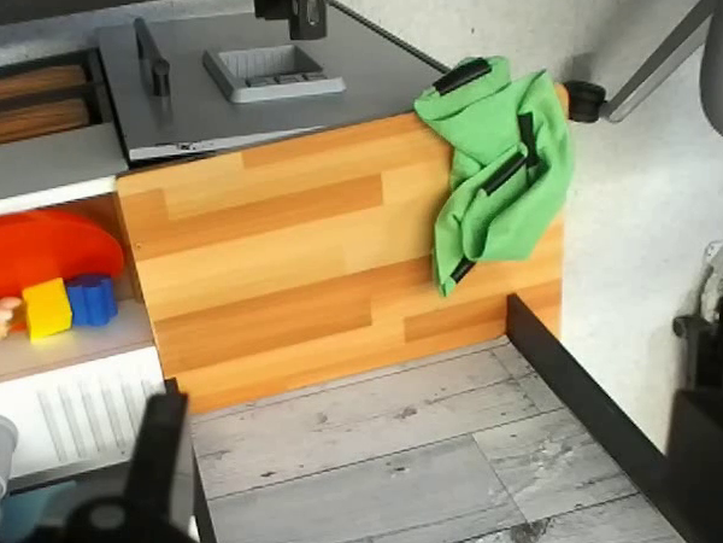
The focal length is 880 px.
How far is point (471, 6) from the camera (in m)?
1.317
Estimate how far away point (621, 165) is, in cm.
147.2
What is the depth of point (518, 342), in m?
0.887
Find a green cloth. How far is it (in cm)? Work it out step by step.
Location: (491, 225)
Edges: (487, 74), (508, 260)
Apparent span = √((508 - 487)² + (260 - 74)²) = 187 px
Physical span ≈ 16.2 cm
Distance from the camera = focal length · physical span / apparent span = 880 · 16.2 / 187 = 76.2 cm
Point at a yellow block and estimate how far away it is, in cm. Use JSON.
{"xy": [46, 299], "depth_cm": 81.7}
